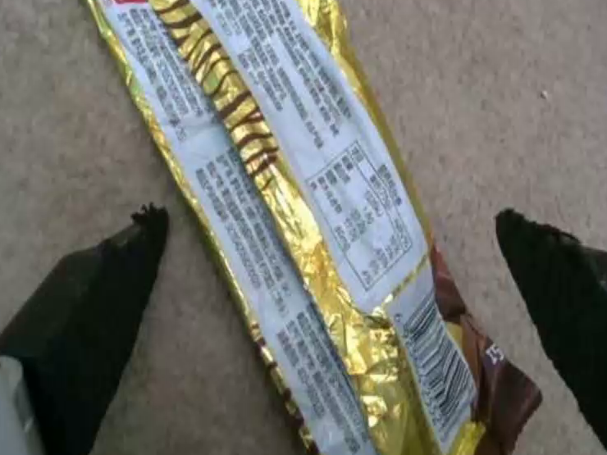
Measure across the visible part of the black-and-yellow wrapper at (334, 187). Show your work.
Real size ≈ 4.5 cm
Edges: (271, 219), (397, 156)
Size in pixels = √((397 − 271)² + (219 − 156)²) = 141 px
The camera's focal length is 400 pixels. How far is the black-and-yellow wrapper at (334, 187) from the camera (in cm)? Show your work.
Depth = focal length × real size / size in pixels = 400 × 4.5 / 141 = 12.8 cm
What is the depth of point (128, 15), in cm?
12.2
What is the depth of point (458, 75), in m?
0.165
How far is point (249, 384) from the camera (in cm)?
10.8
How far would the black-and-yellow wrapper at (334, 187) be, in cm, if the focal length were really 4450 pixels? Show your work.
Depth = focal length × real size / size in pixels = 4450 × 4.5 / 141 = 142.0 cm
